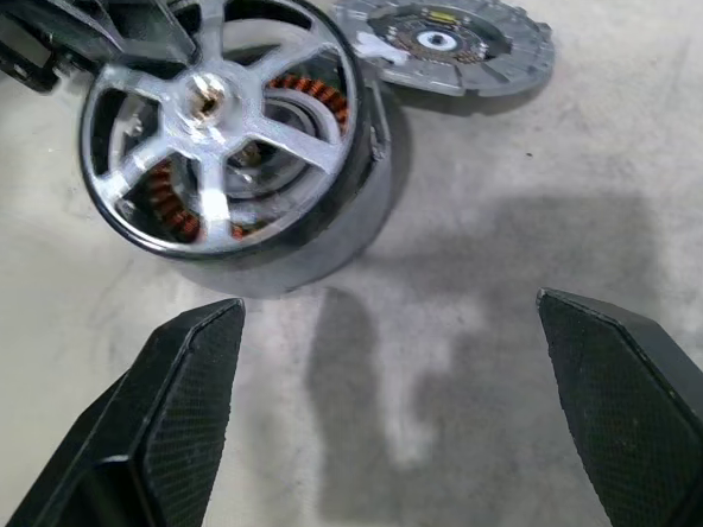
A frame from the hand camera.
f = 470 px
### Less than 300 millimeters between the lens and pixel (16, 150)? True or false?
true

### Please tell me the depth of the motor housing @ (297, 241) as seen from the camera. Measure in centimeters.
Roughly 12.8 centimeters from the viewpoint.

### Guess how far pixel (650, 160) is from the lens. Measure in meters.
0.159 meters.

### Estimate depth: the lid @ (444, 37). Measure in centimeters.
About 19.0 centimeters from the camera.

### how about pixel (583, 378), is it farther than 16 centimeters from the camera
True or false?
false

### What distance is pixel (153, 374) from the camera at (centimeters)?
About 6.8 centimeters from the camera.

